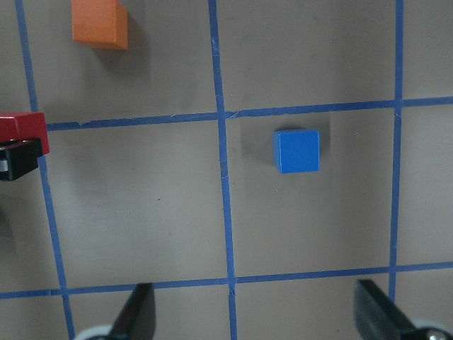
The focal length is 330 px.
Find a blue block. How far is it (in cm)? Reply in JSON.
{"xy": [296, 146], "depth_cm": 39.7}
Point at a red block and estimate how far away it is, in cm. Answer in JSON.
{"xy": [18, 125], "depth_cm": 34.0}
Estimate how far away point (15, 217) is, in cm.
46.0
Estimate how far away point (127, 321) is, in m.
0.114
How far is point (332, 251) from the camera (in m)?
0.474
